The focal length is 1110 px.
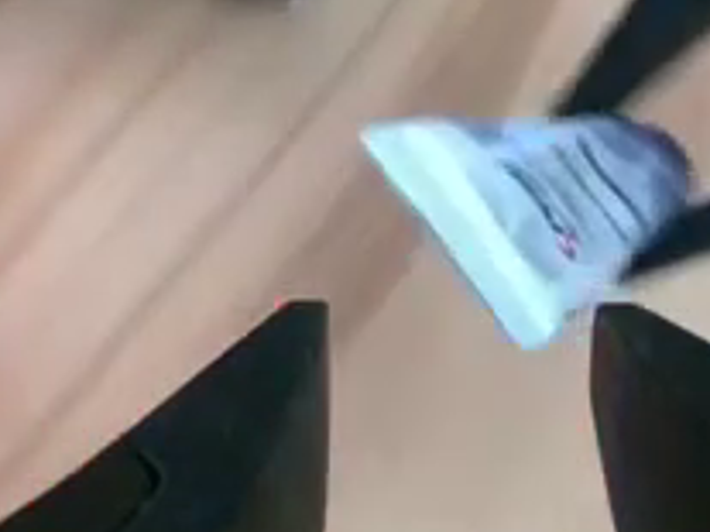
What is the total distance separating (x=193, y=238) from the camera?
0.307 metres

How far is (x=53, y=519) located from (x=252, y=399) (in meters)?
0.021

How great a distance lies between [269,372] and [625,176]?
4.55 inches

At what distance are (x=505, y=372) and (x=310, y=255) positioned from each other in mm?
63

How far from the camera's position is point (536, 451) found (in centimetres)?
30.2

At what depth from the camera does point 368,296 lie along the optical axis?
1.017 ft

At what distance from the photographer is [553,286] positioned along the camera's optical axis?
0.155m

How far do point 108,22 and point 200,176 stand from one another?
0.059 meters

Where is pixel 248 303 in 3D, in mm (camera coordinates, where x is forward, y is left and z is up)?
(302, 29, -10)

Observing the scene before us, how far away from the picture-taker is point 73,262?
0.973 ft

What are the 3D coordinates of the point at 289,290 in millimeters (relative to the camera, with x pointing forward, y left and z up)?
(306, 18, -6)

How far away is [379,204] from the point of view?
0.323 metres

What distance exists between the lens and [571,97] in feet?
0.655

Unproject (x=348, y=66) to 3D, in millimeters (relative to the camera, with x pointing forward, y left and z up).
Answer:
(340, 2, 62)

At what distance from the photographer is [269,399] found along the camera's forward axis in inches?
3.35

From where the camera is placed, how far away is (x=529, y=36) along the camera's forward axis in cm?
36.0

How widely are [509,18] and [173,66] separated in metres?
0.113
